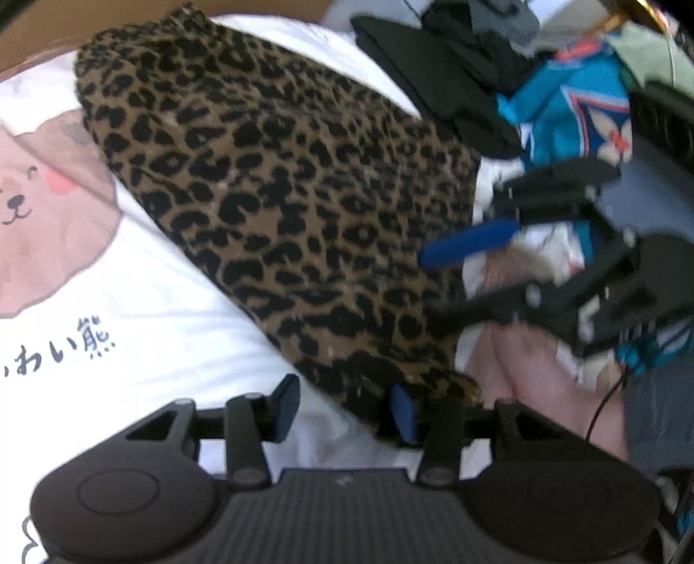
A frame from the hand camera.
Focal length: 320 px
Identify the one closer to the camera: the spot at pixel (389, 501) or the spot at pixel (230, 438).
Options: the spot at pixel (389, 501) | the spot at pixel (230, 438)
the spot at pixel (389, 501)
Kindly provide the distance between the spot at pixel (155, 225) and the spot at pixel (438, 30).
Options: 30.6 centimeters | 57.0 centimeters
57.0 centimeters
Would you say the spot at pixel (438, 30) sits under 30 centimeters away from the camera?
Options: No | Yes
No
Guess how far the spot at pixel (276, 153) is from the lens.
Options: 48.8 centimeters | 106.7 centimeters | 22.3 centimeters
22.3 centimeters
